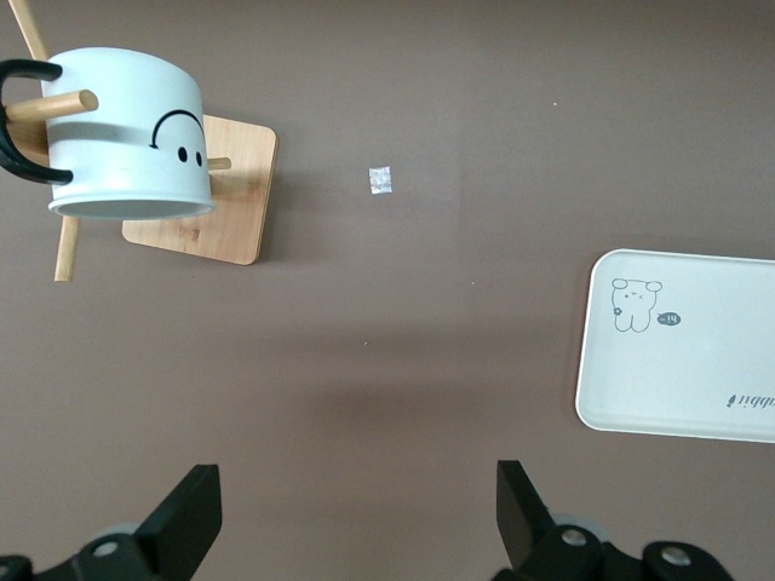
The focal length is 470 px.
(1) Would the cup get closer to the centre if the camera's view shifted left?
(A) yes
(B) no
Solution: (A)
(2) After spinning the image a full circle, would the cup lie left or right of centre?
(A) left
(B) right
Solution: (A)
